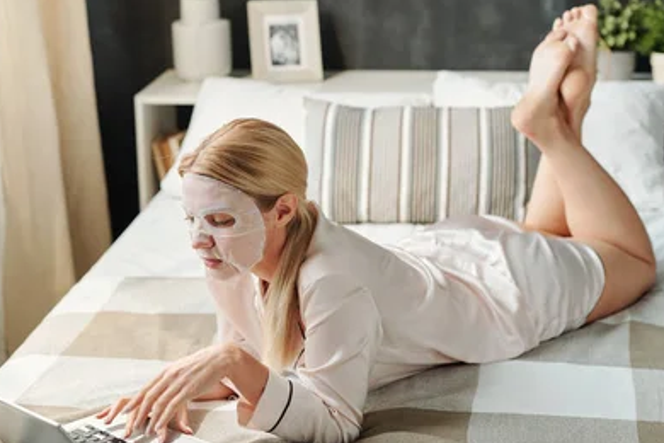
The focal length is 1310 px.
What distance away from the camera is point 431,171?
302cm

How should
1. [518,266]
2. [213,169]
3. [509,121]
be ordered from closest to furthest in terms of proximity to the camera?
[213,169] → [518,266] → [509,121]

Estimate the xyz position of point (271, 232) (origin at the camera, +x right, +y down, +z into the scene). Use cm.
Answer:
(-9, 2, 202)

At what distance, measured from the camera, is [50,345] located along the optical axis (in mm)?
2376

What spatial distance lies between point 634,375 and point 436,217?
0.88 meters

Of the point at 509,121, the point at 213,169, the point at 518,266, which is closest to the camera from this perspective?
the point at 213,169

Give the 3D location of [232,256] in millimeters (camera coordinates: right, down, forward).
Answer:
(-153, 54, 2006)

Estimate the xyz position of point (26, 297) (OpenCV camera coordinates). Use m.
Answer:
(-0.80, 0.20, 3.40)

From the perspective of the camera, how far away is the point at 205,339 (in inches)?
94.6

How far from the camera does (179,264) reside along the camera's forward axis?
111 inches

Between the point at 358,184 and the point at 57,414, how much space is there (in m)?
1.14

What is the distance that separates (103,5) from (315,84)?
2.37 feet

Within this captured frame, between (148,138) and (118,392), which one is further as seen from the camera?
(148,138)

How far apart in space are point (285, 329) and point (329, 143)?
1067mm

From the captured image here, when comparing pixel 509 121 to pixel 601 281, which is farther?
pixel 509 121

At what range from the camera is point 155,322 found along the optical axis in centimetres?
248

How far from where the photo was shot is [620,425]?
2.04 metres

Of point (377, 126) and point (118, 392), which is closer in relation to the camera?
point (118, 392)

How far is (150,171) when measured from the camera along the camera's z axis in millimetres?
3599

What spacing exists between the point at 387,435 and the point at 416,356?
0.86ft

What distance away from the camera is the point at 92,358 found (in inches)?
90.9

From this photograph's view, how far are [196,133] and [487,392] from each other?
1357 mm

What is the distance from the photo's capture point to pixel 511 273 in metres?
2.44
